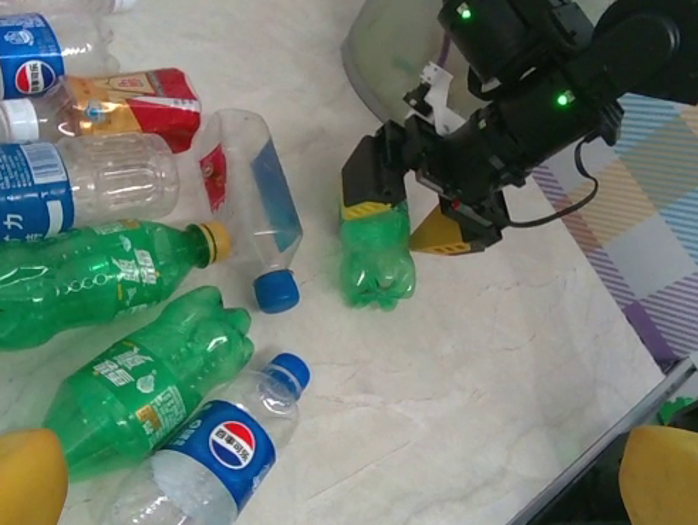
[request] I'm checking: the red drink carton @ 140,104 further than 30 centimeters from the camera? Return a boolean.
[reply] True
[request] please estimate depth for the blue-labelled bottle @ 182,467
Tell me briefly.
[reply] It's roughly 28.9 centimeters from the lens.
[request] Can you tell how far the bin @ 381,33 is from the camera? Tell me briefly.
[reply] The depth is 59.0 centimeters.
